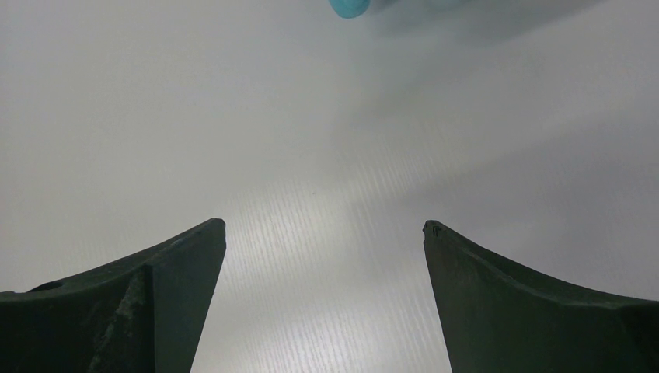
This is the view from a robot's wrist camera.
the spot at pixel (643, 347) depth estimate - 0.047 meters
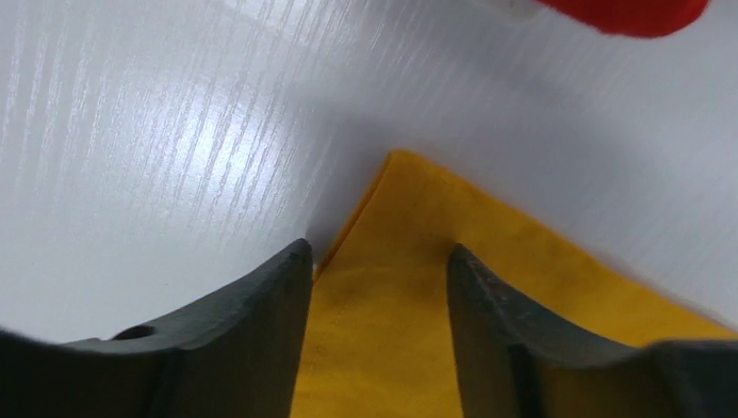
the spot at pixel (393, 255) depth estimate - 0.154 meters
